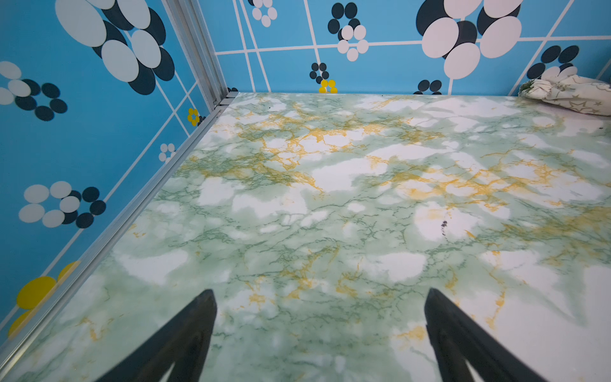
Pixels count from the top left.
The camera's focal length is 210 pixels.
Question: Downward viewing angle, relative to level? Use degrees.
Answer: 48

